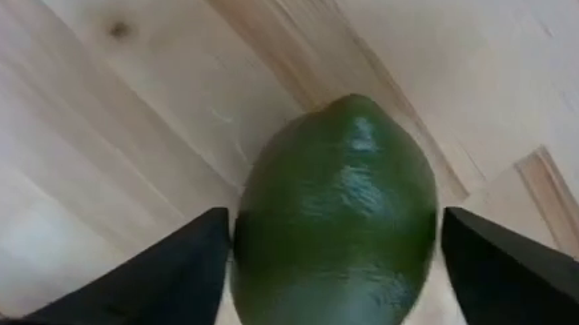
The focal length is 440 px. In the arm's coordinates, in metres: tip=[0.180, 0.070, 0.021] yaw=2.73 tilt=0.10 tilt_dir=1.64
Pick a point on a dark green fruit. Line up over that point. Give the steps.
Dark green fruit: pixel (338, 207)
Going straight down, the gripper lands at: (348, 231)
Gap right in the image ~ -0.004 m
Gap up in the image ~ 0.012 m
Image right, in the arm's axes = (cos(yaw), sin(yaw)) = (cos(2.73), sin(2.73)) = (-0.916, 0.400)
Image up, in the arm's axes = (-sin(yaw), cos(yaw)) = (-0.400, -0.916)
Move = gap right * image right + gap up * image up = -0.004 * (-0.916, 0.400) + 0.012 * (-0.400, -0.916) = (-0.001, -0.013) m
New position = tip + move = (0.180, 0.070) + (-0.001, -0.013) = (0.179, 0.057) m
Distance to move = sqrt((-0.001)**2 + (-0.013)**2) = 0.013 m
Lined up already (within 0.02 m)? 0.013 < 0.02, so yes
